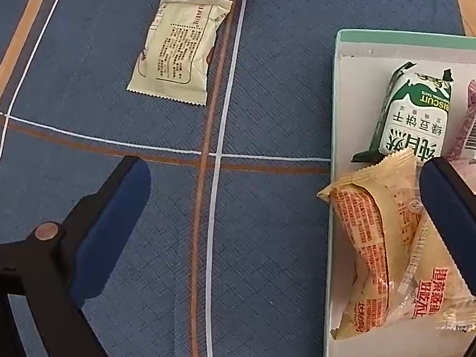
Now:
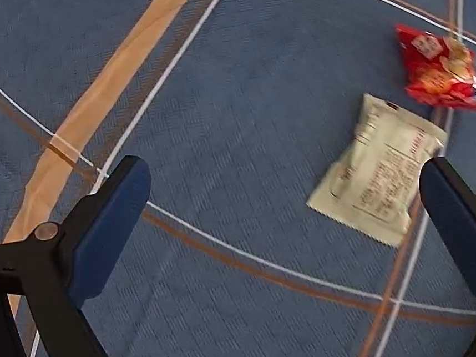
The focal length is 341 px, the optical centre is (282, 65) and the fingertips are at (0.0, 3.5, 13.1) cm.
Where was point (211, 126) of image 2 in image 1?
[64, 60]
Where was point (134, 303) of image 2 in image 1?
[32, 197]
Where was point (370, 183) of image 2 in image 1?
[161, 55]
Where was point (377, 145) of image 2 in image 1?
[164, 27]
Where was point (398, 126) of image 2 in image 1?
[180, 8]
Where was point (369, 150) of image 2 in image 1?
[158, 32]
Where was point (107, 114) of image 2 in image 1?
[8, 80]
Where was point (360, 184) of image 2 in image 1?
[154, 58]
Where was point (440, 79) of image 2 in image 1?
out of view
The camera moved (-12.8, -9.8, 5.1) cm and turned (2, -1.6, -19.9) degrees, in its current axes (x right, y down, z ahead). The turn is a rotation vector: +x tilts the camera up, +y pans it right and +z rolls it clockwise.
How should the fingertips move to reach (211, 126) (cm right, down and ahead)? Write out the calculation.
Match in image 1: (64, 60)
Lens distortion: too large to triangulate
Depth by eye: about 21.0 cm
Right of the camera: about -4.5 cm
Down from the camera: about 3.9 cm
Offset = (right, down, depth) - fingertips = (-4.5, 3.9, 21.0) - (0.0, 3.5, 13.1) = (-4.5, 0.4, 7.9) cm
Would the fingertips close on that exact spot? no
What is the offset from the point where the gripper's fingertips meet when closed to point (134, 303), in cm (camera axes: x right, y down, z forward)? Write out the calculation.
Match in image 1: (32, 197)
Lens distortion: too large to triangulate
Depth by eye: about 14.7 cm
Right of the camera: about -8.5 cm
Down from the camera: about 13.7 cm
Offset = (right, down, depth) - fingertips = (-8.5, 13.7, 14.7) - (0.0, 3.5, 13.1) = (-8.5, 10.2, 1.6) cm
Would the fingertips close on that exact spot? no
